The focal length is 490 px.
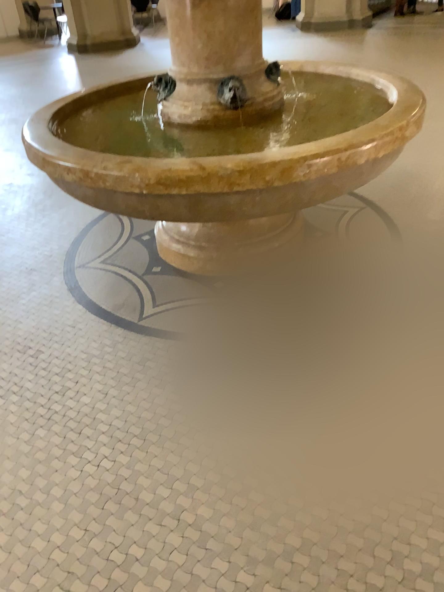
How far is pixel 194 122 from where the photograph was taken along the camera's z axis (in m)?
2.33

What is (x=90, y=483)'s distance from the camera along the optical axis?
5.38ft

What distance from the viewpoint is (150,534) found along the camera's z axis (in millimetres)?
1479

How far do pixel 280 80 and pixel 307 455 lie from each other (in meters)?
2.24

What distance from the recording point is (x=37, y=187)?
397 cm

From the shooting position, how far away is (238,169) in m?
1.76

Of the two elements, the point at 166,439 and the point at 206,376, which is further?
the point at 206,376

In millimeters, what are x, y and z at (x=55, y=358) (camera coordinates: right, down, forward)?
(-744, 285, 2182)

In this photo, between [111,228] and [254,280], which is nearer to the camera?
[254,280]

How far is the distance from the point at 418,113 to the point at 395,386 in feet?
3.90

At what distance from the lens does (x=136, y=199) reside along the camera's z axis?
6.34ft

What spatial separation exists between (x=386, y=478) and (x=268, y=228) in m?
1.46

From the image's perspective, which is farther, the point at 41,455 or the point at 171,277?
the point at 171,277

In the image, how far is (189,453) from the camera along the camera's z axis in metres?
1.72

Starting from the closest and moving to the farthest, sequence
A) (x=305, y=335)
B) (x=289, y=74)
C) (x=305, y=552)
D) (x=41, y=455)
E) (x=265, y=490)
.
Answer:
(x=305, y=552), (x=265, y=490), (x=41, y=455), (x=305, y=335), (x=289, y=74)

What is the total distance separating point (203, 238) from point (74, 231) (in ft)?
3.51

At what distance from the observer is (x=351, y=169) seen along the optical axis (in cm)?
194

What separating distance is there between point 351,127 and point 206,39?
0.83 metres

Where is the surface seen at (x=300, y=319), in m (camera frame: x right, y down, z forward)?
(0.36, 0.12, 2.29)

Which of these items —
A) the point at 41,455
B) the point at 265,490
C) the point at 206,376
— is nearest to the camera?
the point at 265,490

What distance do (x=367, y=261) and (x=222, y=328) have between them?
93cm

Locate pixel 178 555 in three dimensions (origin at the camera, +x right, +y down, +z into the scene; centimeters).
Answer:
(-13, 75, 142)

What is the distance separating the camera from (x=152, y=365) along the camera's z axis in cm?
211
